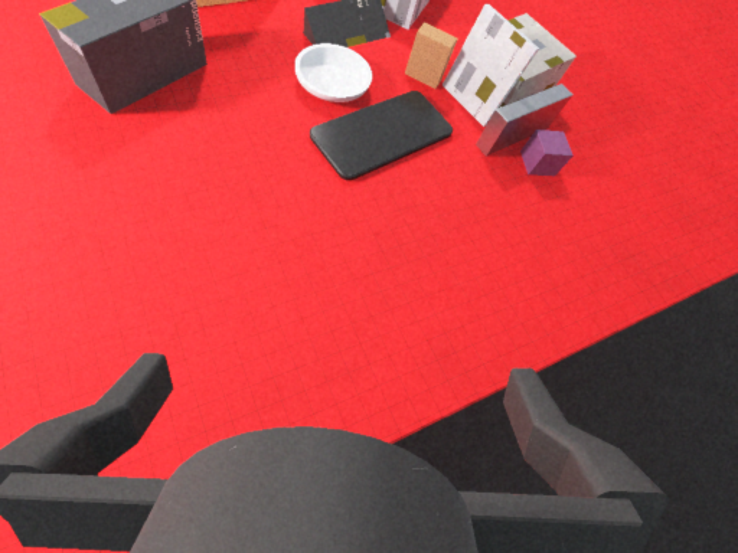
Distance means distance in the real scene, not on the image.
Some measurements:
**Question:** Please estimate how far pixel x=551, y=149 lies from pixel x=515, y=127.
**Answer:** approximately 0.05 m

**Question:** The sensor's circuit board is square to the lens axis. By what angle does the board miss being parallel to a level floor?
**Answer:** approximately 29 degrees

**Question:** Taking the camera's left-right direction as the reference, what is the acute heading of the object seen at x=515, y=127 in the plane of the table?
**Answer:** approximately 34 degrees

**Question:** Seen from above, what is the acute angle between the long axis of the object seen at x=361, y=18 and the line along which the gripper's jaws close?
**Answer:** approximately 35 degrees

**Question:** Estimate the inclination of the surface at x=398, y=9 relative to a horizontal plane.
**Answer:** approximately 90 degrees

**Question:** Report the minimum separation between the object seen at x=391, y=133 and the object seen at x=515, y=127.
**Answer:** approximately 0.03 m

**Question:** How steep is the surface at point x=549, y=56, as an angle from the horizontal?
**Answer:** approximately 0 degrees

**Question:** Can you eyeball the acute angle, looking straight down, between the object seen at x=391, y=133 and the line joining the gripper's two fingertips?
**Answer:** approximately 38 degrees

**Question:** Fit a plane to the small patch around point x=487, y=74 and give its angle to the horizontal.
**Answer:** approximately 79 degrees

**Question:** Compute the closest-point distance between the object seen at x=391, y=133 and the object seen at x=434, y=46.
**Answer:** approximately 0.03 m

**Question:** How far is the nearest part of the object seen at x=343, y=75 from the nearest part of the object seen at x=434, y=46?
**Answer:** approximately 0.05 m

